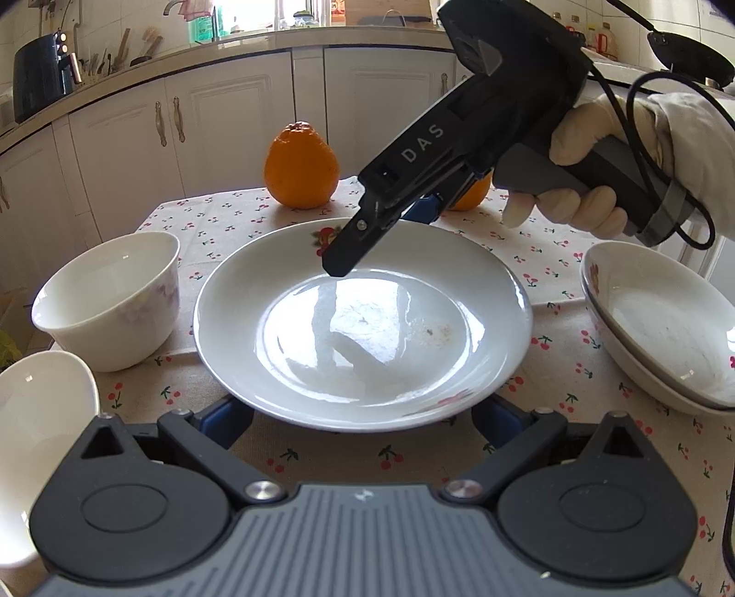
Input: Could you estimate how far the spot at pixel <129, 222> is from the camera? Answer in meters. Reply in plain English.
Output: Somewhere near 0.924 metres.
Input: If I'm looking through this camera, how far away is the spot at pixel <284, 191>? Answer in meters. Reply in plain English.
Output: Around 0.332 metres.
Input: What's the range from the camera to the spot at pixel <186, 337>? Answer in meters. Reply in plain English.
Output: 0.201 metres or so.
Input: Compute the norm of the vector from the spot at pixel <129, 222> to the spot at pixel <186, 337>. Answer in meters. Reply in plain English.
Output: It's about 1.032 metres.
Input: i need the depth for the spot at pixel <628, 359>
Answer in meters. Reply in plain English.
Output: I'd say 0.146 metres.
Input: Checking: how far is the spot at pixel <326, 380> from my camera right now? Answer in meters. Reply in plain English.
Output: Looks like 0.160 metres.
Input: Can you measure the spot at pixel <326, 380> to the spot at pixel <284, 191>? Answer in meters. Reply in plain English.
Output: Straight line: 0.240 metres.
